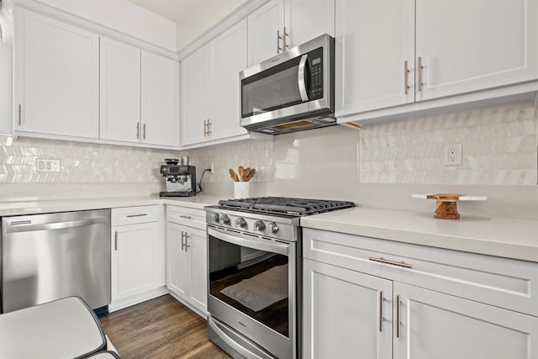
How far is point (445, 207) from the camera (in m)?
1.290
